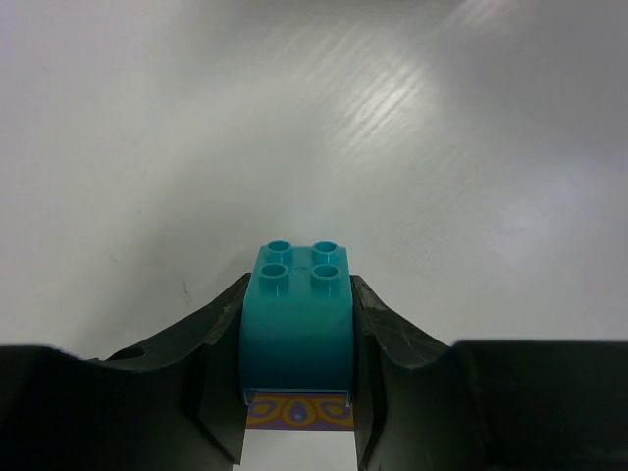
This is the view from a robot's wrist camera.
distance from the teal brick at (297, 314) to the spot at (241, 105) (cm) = 11.7
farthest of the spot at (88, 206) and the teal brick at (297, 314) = spot at (88, 206)
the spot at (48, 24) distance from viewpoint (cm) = 17.5
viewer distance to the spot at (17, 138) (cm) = 18.4
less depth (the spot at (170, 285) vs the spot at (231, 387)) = spot at (231, 387)
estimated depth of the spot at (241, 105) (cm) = 18.1
